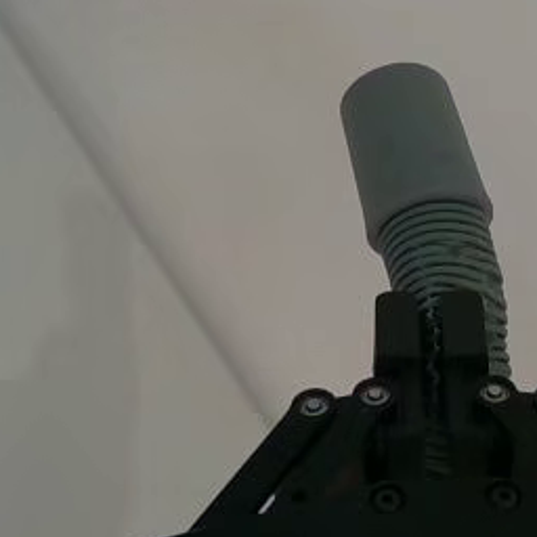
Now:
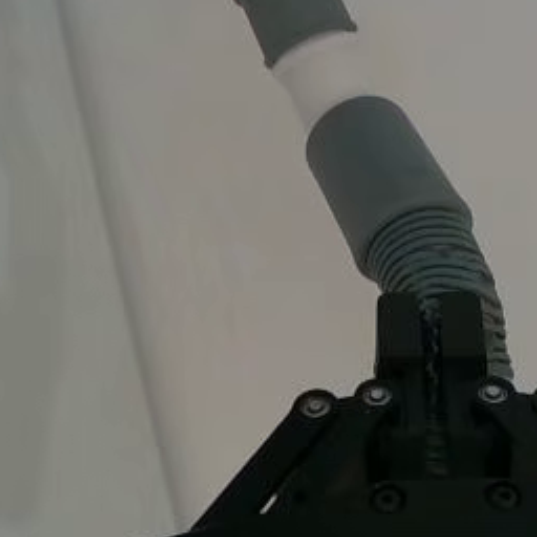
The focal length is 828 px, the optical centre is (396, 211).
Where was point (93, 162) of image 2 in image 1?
[39, 84]
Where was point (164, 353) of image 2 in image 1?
[188, 251]
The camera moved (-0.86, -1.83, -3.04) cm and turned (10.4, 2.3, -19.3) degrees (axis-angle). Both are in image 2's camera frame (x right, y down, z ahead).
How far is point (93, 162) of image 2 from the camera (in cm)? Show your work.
In image 1: (39, 84)
Lens distortion: small
With the camera's turn undone = (39, 84) rotated by (-10.4, -2.3, 19.3) degrees = (46, 116)
Disparity in x = 46 - 93 = -47 px
Pixels from centre = 46 - 396 = -350 px
Depth = (focal length × move right - pixels from centre × move ahead) / disparity = (828 × (-0.86) - (-350) × (-3.04)) / (-47) = (-712.08 - 1064) / (-47) = -1776.08 / (-47) = 37.8 cm
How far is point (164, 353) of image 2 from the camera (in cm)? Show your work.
In image 1: (188, 251)
Lens distortion: small
With the camera's turn undone = (188, 251) rotated by (-10.4, -2.3, 19.3) degrees = (122, 323)
Disparity in x = 122 - 164 = -42 px
Pixels from centre = 122 - 396 = -274 px
Depth = (focal length × move right - pixels from centre × move ahead) / disparity = (828 × (-0.86) - (-274) × (-3.04)) / (-42) = (-712.08 - 832.96) / (-42) = -1545.04 / (-42) = 36.8 cm
